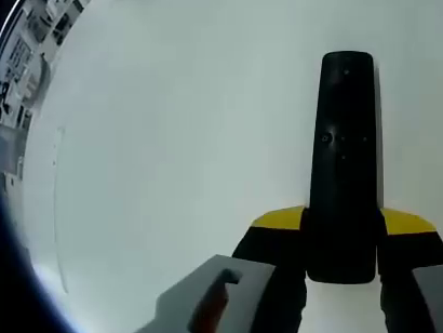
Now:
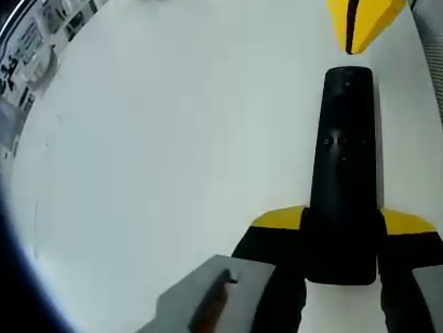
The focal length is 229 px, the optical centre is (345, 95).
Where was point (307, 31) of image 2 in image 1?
[346, 3]
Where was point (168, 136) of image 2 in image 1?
[208, 136]
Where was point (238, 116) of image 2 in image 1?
[294, 102]
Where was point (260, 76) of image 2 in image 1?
[308, 55]
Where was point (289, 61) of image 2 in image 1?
[336, 36]
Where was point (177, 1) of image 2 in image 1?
out of view
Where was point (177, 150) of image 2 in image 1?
[225, 151]
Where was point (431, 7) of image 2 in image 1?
out of view
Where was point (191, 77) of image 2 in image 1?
[221, 62]
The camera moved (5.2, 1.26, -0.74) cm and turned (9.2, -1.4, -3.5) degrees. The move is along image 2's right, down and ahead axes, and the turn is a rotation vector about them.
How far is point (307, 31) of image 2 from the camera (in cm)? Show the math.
In image 1: (346, 3)
Lens distortion: too large to triangulate
Estimated depth ≈ 23.8 cm
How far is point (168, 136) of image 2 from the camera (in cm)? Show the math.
In image 1: (208, 136)
Lens distortion: too large to triangulate
Estimated depth ≈ 15.4 cm
